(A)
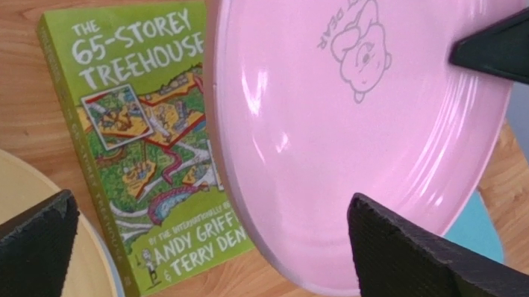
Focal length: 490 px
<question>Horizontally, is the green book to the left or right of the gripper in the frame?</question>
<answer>left</answer>
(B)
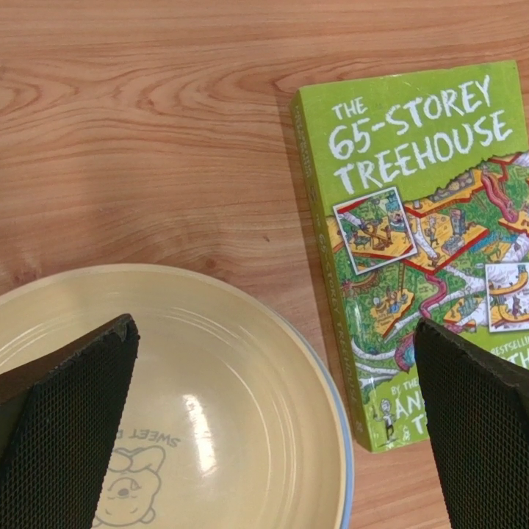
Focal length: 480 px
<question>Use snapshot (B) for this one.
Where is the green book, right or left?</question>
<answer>right</answer>
